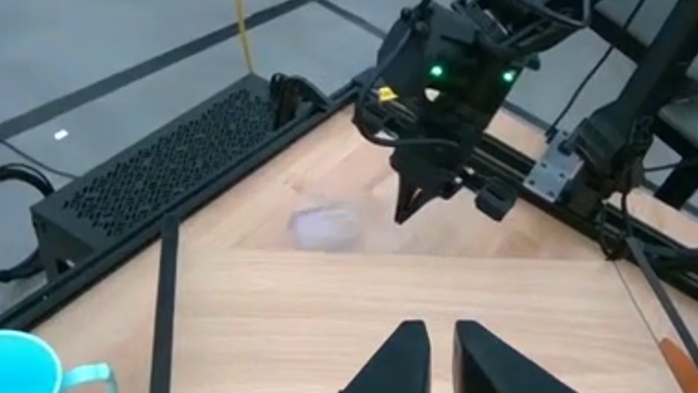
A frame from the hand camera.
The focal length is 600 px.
How far does the spot at (434, 331) lie from the point of view of this shot? Tell me briefly. 0.444 meters.
How far does the spot at (689, 81) lie from the point of view of this shot? Tell me briefly. 0.972 meters.
How far does the tumbler at pixel (331, 230) lie from the point of view of this shot? Tell me briefly. 0.709 meters.
How far does the spot at (675, 13) lie from the point of view of this shot? Tell me briefly. 0.634 meters.
How far does the spot at (250, 223) lie from the point of view of this shot? Tell me briefly. 0.687 meters.
How far does the spot at (445, 342) lie from the point of view of this shot? Tell me briefly. 0.438 meters.
Based on this photo, what's the distance between the spot at (445, 342) and the tumbler at pixel (331, 230)? Tell me briefly. Best guess: 0.294 meters.
